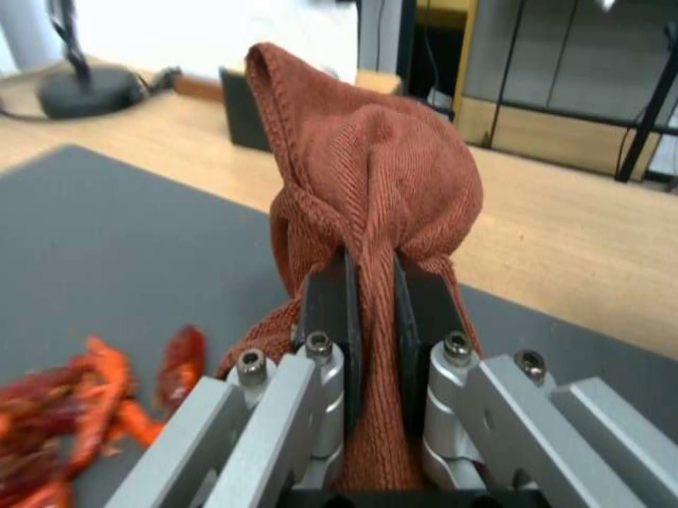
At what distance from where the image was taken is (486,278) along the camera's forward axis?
12.37 inches

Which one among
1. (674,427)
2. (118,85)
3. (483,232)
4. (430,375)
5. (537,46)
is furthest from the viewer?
(537,46)

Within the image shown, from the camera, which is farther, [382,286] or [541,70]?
[541,70]

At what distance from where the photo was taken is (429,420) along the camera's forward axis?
0.09 m

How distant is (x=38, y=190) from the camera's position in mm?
381

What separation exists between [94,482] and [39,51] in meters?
0.98

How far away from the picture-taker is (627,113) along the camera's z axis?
6.222 feet

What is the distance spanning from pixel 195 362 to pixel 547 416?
0.708ft

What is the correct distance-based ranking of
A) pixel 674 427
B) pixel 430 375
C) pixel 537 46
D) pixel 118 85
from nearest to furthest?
pixel 430 375, pixel 674 427, pixel 118 85, pixel 537 46

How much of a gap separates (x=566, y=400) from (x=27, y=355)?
1.049 feet

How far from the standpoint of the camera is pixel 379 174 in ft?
0.42

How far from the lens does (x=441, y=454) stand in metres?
0.09

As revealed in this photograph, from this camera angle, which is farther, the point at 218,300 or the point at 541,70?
the point at 541,70

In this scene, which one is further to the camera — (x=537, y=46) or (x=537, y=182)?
(x=537, y=46)

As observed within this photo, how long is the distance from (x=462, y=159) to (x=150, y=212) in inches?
13.07

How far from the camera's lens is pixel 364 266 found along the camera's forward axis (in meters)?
0.12

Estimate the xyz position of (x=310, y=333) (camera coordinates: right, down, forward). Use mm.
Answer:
(-8, 15, 90)

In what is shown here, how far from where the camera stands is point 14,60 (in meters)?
0.74

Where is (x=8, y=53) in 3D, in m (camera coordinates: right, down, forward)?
(-0.700, -0.321, 0.723)

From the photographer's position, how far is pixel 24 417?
0.638 ft

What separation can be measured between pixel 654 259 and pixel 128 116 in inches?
27.16

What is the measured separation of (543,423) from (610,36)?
2.35 metres

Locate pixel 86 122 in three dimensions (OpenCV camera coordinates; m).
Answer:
(-0.377, -0.149, 0.506)
